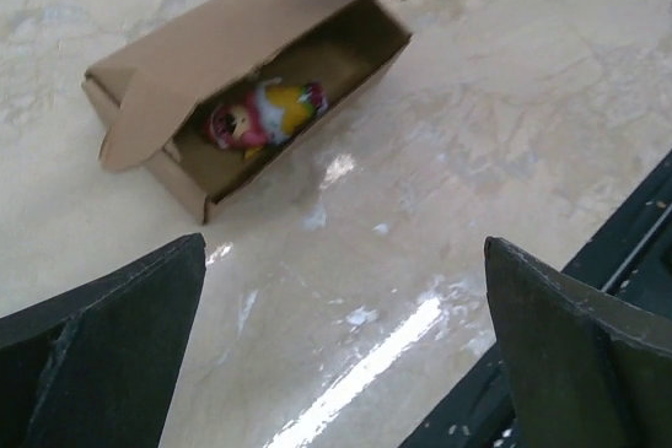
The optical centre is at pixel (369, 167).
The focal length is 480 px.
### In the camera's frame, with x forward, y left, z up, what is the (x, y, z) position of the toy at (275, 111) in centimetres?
(29.2, 5.7, 3.4)

